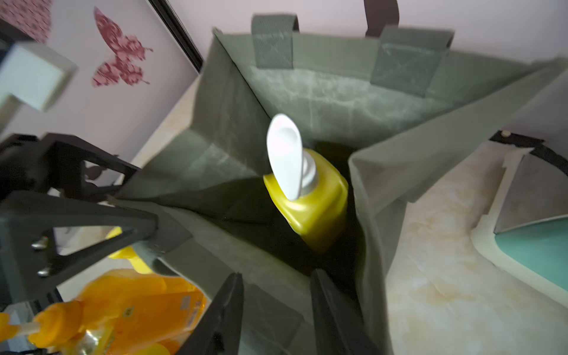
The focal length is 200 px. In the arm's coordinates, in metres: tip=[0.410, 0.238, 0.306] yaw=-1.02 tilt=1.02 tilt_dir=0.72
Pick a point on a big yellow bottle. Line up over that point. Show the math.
Big yellow bottle: pixel (302, 202)
Spot straight below the gripper: (322, 294)
Offset right in the image ≈ 0.005 m, ignoring height (the point only appears left of the landing spot because of the viewpoint)
Offset up in the image ≈ 0.063 m
Image right, in the arm's axes = (cos(yaw), sin(yaw)) = (cos(-1.02), sin(-1.02)) = (0.523, -0.852)
Image up, in the arm's axes = (-sin(yaw), cos(yaw)) = (0.852, 0.523)
Move = offset right × image right + offset up × image up = 0.005 × (0.523, -0.852) + 0.063 × (0.852, 0.523) = (0.056, 0.029) m
New position = tip + move = (0.410, 0.238) + (0.056, 0.029) = (0.466, 0.267) m
Length of the move = √(0.056² + 0.029²) = 0.063 m
Already lined up (within 0.02 m)? 0.063 ≥ 0.02, so no
